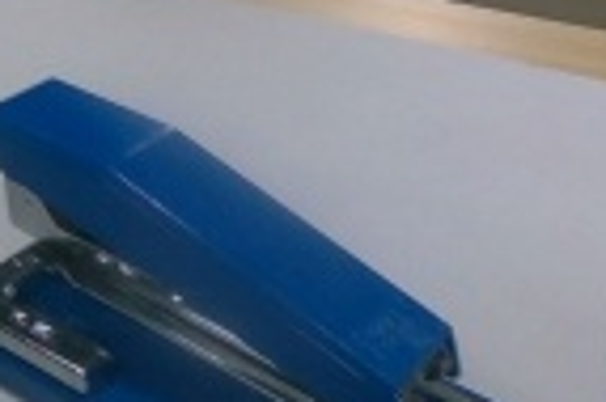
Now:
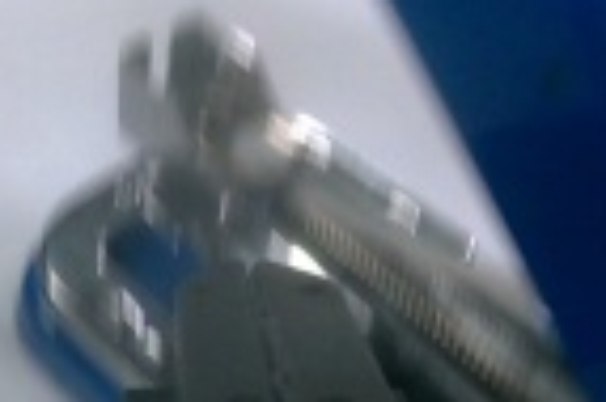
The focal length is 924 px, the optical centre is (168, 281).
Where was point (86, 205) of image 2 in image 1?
out of view
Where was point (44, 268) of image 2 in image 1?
out of view
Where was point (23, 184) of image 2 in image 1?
out of view
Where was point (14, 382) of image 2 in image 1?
out of view
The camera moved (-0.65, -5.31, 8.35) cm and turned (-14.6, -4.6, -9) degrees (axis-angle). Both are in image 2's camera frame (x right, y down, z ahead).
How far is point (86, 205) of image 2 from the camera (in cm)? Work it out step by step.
Match in image 1: out of view, so can't triangulate
Depth ≈ 13.7 cm
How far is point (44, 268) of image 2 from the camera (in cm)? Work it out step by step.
Match in image 1: out of view, so can't triangulate
Depth ≈ 13.3 cm
